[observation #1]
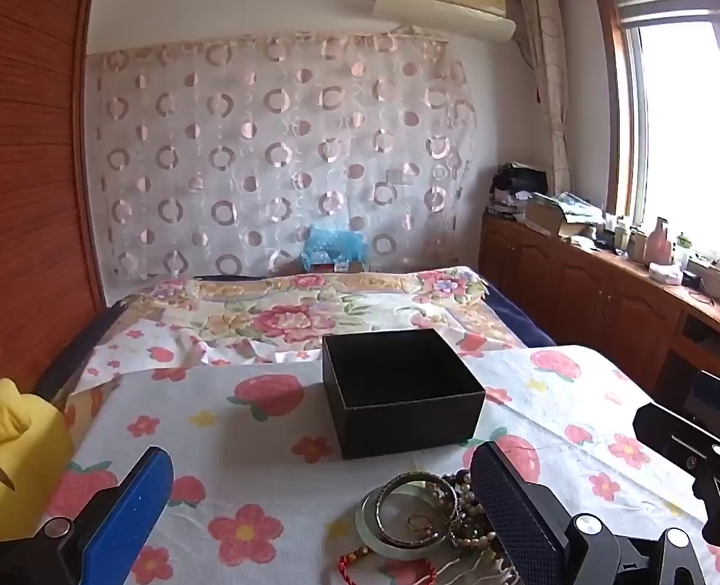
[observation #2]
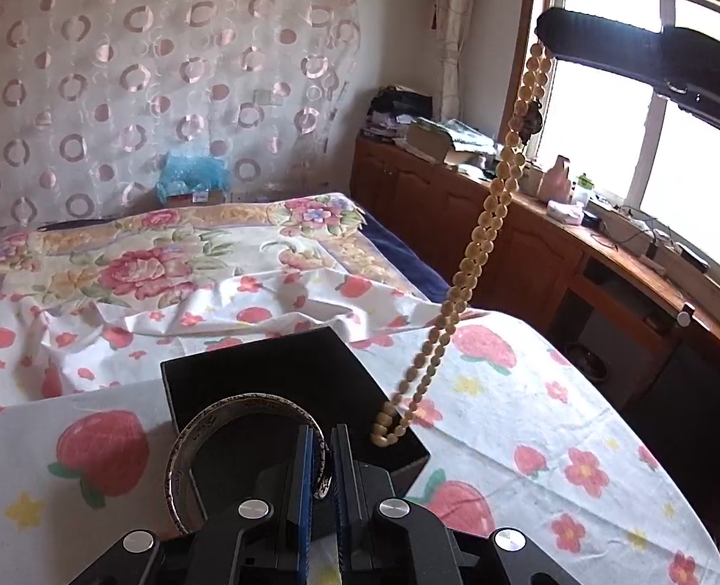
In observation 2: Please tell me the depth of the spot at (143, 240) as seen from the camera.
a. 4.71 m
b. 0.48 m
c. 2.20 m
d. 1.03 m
d
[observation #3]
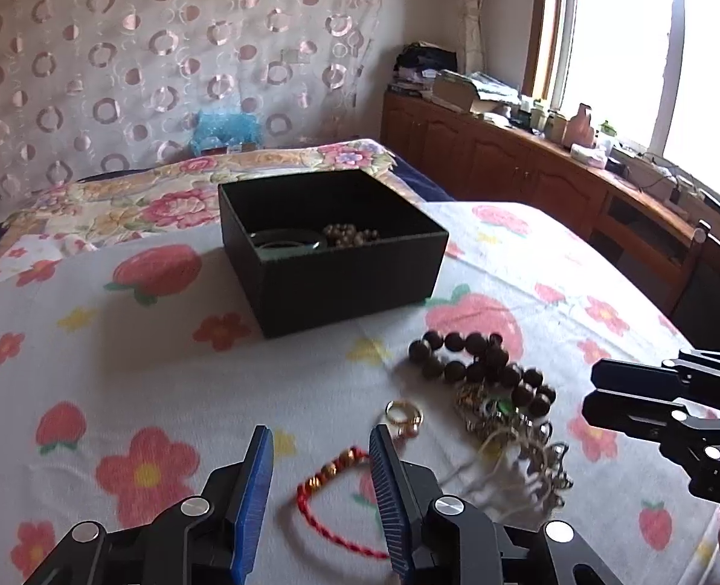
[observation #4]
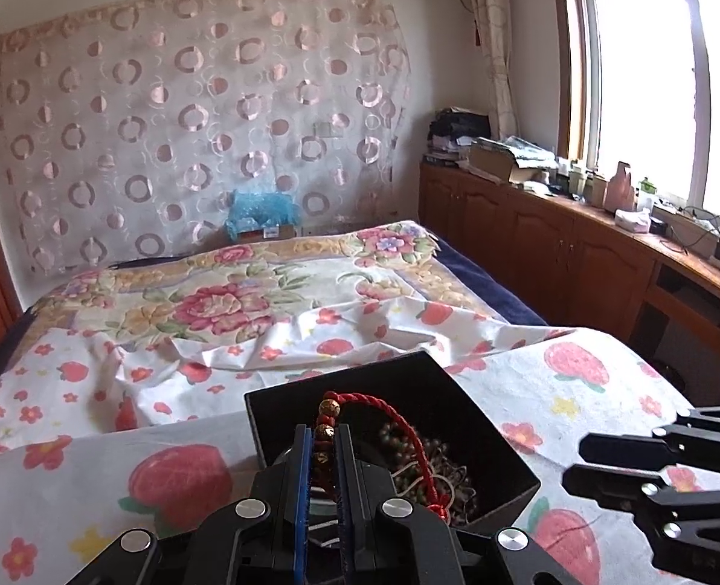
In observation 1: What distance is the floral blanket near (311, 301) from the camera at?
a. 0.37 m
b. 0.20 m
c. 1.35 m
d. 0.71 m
c
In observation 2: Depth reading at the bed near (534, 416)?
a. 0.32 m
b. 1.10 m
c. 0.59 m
a
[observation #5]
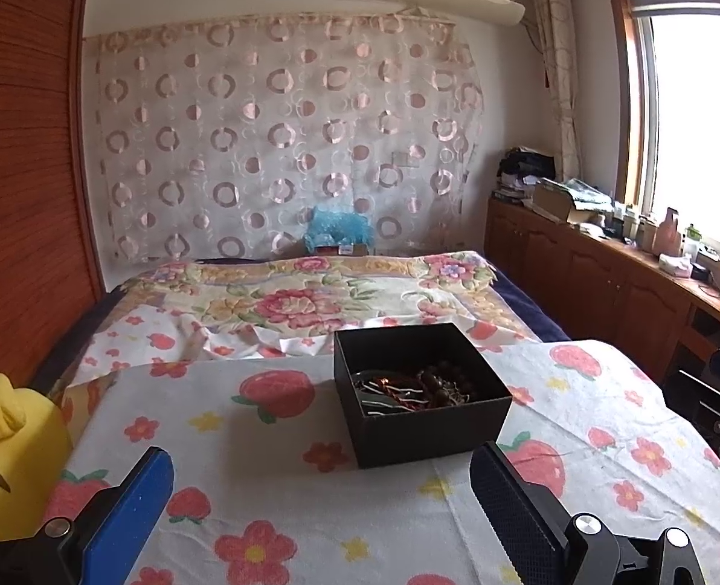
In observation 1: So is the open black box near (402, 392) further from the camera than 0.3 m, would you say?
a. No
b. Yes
b
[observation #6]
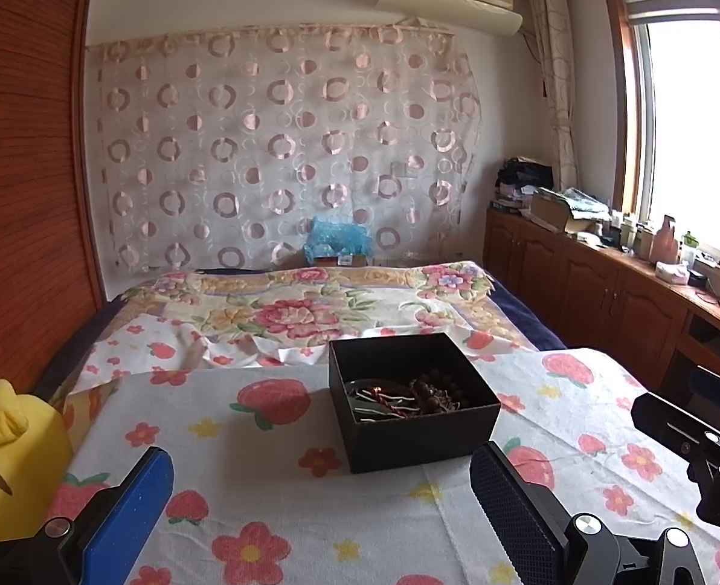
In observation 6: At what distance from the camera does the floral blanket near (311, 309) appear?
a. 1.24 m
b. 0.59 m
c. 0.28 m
a
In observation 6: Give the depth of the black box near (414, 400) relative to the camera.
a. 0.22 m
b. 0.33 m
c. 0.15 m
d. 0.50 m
b
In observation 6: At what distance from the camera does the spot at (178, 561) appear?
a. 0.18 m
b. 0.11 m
a
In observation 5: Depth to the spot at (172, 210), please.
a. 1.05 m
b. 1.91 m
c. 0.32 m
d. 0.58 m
b
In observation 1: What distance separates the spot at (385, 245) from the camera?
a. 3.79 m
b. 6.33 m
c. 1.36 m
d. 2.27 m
d
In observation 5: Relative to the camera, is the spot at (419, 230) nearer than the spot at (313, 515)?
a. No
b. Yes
a
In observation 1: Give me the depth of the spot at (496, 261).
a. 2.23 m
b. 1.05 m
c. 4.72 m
a
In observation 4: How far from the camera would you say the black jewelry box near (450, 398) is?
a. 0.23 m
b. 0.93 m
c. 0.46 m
a
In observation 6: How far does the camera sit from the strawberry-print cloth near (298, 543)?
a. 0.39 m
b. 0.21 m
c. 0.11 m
b
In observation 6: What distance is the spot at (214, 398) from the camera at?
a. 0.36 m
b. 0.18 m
a
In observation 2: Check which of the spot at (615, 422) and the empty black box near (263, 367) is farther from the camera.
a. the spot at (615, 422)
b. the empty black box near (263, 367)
a
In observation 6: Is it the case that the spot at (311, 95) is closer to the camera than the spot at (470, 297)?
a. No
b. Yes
a
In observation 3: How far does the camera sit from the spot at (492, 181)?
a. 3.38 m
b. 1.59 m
b
